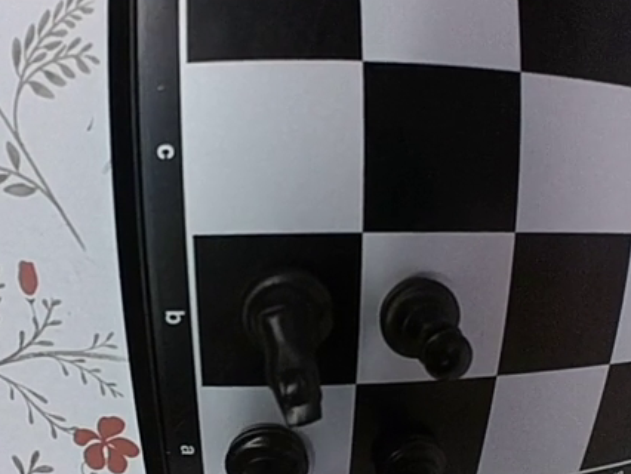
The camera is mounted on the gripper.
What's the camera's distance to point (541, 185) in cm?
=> 9.5 cm
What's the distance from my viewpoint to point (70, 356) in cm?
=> 11.1 cm
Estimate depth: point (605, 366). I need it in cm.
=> 10.5 cm
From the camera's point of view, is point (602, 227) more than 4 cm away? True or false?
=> True
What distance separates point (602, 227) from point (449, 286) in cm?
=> 3.8 cm
